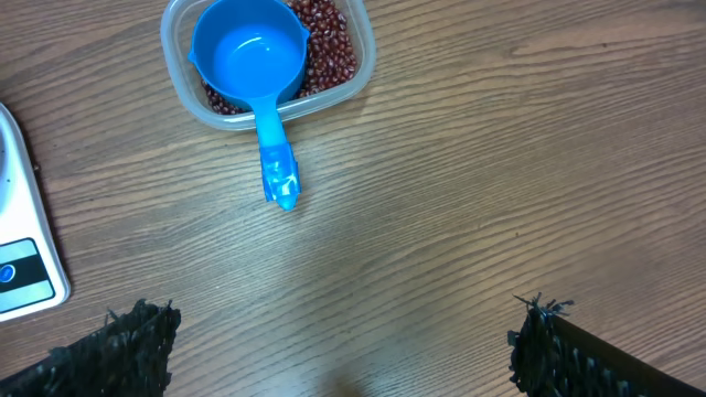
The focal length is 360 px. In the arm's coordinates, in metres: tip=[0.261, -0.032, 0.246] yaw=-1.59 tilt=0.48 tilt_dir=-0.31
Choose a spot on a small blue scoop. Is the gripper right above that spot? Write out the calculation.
Small blue scoop: at (253, 50)
Spot straight below the gripper: (311, 240)
Offset right in the picture ≈ -0.056 m
Offset up in the picture ≈ 0.173 m
Picture right, in the arm's axes = (cos(yaw), sin(yaw)) = (cos(-1.59), sin(-1.59)) = (-0.019, -1.000)
Picture up, in the arm's axes = (-sin(yaw), cos(yaw)) = (1.000, -0.019)
Move = offset right × picture right + offset up × picture up = -0.056 × (-0.019, -1.000) + 0.173 × (1.000, -0.019) = (0.174, 0.053) m
Goal = tip + move = (0.261, -0.032) + (0.174, 0.053) = (0.435, 0.021) m
Distance to move = √(0.174² + 0.053²) = 0.182 m
Lined up (within 0.02 m)? 0.182 ≥ 0.02, so no
